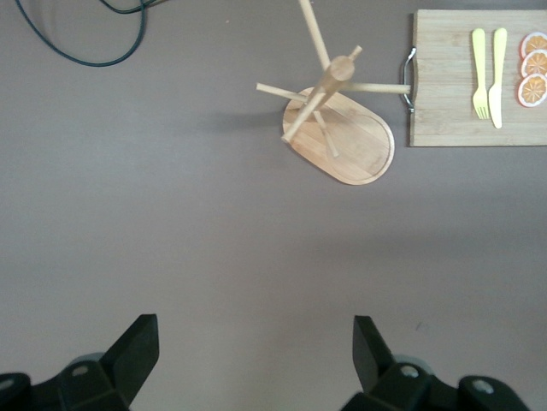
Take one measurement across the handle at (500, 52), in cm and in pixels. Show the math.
Real size ≈ 8.9 cm
Endpoints: (500, 28), (500, 80)
Size in pixels = 80 − 28 = 52 px
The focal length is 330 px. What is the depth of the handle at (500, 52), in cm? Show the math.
Depth = focal length × real size / size in pixels = 330 × 8.9 / 52 = 56.5 cm
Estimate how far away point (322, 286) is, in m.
0.651
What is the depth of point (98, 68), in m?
0.585
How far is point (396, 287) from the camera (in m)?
0.658
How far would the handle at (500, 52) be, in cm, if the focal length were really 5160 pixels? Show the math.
Depth = focal length × real size / size in pixels = 5160 × 8.9 / 52 = 883.2 cm
